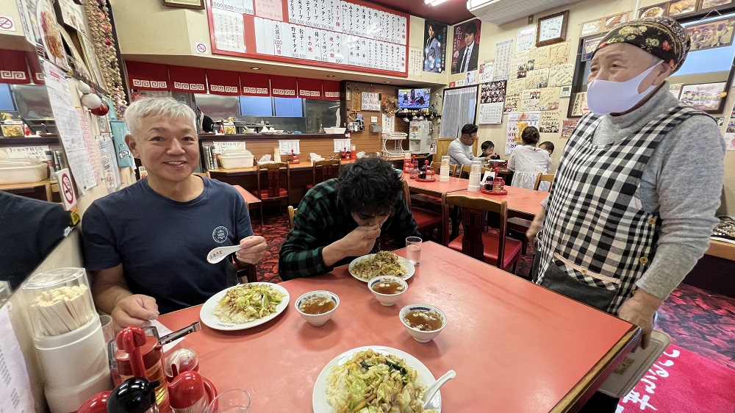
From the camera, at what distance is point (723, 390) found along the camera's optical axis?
182cm

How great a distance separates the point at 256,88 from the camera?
5.54 meters

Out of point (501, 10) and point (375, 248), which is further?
point (501, 10)

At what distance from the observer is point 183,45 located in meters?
4.07

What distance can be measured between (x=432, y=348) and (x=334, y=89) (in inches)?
250

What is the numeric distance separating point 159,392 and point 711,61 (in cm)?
582

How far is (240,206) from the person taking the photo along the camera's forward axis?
5.08 ft

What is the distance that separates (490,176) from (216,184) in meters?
2.96

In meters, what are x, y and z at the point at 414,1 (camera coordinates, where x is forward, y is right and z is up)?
(5.71, 0.91, 4.00)

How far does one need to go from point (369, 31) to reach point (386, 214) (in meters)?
5.59

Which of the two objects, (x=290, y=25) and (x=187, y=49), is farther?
(x=290, y=25)

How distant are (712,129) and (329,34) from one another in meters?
5.45

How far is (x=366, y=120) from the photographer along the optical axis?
6828 millimetres

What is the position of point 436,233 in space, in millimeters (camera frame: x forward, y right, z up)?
(4414, 1050, -406)

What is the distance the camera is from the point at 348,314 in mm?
1117

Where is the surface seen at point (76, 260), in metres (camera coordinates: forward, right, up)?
(1.08, -1.07, -0.20)

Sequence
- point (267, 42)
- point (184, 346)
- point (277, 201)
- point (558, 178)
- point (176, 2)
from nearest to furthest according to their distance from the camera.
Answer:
point (184, 346), point (558, 178), point (176, 2), point (267, 42), point (277, 201)

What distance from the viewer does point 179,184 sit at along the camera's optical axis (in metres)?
1.37

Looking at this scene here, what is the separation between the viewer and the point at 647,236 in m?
1.20

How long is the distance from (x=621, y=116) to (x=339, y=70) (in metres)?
5.02

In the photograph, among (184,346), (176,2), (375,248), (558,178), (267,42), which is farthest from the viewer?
(267,42)

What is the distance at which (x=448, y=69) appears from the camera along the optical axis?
696 centimetres
